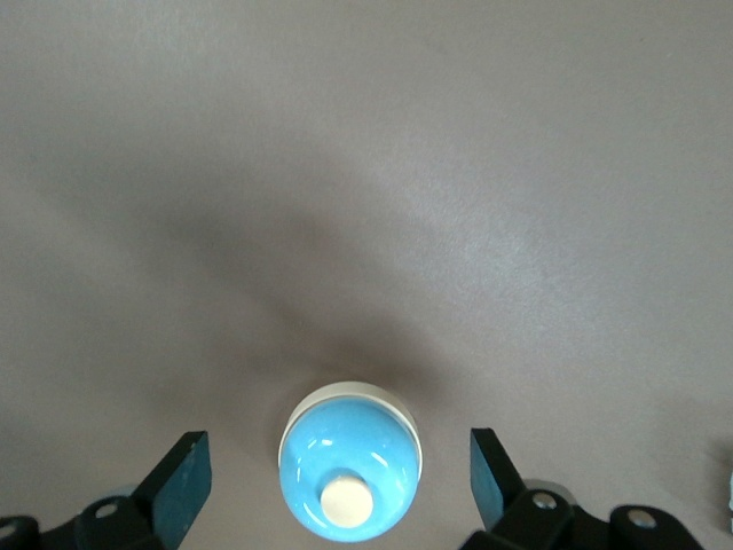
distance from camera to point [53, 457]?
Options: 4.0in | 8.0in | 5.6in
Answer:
8.0in
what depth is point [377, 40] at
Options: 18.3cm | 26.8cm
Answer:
18.3cm
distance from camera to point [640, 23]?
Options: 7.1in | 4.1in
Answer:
7.1in
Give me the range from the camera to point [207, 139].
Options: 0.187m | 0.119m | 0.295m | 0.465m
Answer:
0.187m
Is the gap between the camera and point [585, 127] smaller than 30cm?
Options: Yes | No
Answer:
Yes
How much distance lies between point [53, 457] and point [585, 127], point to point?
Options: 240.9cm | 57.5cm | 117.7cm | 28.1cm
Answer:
28.1cm
